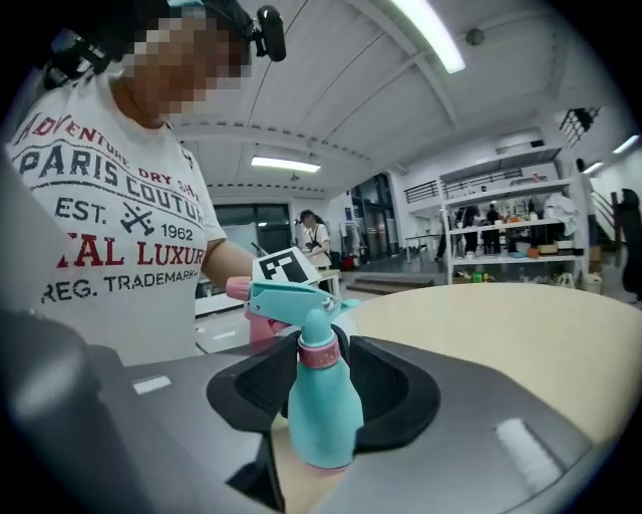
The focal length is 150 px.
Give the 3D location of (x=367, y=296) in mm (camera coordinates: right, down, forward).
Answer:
(903, 706, 2849)

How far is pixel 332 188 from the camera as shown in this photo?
4127 mm

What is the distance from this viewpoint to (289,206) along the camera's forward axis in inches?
161.12

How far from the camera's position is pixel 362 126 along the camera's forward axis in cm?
191.1

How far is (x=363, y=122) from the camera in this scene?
1.824m

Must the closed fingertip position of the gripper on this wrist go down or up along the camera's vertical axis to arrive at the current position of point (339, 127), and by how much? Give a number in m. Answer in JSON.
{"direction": "up", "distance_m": 2.130}

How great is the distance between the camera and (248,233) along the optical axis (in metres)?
3.709

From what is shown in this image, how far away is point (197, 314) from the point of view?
2.689 metres

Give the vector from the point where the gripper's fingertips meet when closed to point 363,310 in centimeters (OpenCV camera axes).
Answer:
(15.3, 12.0, 39.3)

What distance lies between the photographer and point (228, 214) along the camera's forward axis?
345.3 cm

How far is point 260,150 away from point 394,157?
8.327 ft

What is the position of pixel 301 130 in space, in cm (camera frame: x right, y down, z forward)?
(-30.1, -197.1, 186.0)

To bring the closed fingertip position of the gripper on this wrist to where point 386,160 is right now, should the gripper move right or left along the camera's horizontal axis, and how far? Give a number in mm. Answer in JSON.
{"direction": "right", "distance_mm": 1360}

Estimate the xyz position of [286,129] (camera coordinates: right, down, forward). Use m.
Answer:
(-0.516, -1.940, 1.789)

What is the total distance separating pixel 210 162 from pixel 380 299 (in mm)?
3225

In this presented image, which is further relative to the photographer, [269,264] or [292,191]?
[292,191]

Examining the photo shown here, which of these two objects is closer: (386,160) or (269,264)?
(269,264)

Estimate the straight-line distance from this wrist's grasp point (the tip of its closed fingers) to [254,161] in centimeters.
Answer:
255.3

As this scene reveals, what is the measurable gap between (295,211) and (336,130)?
8.017ft

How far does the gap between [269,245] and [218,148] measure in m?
2.580

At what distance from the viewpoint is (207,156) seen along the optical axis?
1.850 m

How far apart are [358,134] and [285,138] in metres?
1.220

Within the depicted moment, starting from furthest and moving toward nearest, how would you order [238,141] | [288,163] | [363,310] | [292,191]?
1. [292,191]
2. [288,163]
3. [238,141]
4. [363,310]

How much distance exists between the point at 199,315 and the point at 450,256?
15.653 ft

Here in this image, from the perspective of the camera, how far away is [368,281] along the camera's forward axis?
329.4 cm

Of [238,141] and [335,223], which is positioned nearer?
[238,141]

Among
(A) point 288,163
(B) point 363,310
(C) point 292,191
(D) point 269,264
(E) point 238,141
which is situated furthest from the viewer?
(C) point 292,191
